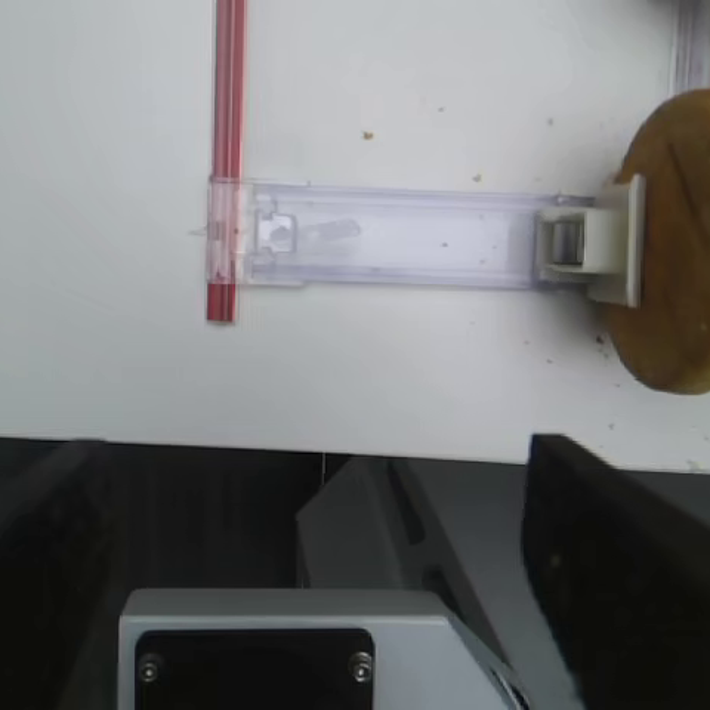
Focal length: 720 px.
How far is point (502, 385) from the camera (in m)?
0.274
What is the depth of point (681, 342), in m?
0.202
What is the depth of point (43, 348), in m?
0.272
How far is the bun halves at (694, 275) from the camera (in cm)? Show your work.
True size ≈ 8.5 cm
Endpoints: (694, 90), (694, 394)
Apparent size = 394 − 90 = 304 px
Depth = focal length × true size / apparent size = 720 × 8.5 / 304 = 20.1 cm
